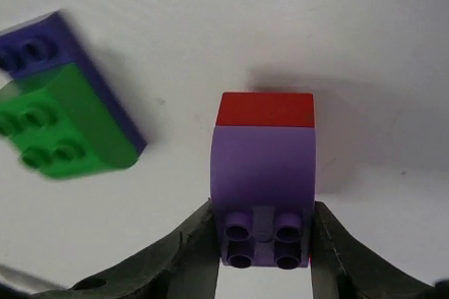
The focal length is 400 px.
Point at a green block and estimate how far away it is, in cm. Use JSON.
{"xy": [51, 115], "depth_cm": 13.7}
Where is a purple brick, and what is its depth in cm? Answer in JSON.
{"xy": [263, 166], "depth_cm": 12.1}
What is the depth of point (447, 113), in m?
0.150
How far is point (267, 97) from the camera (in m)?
0.137
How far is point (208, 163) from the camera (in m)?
0.183
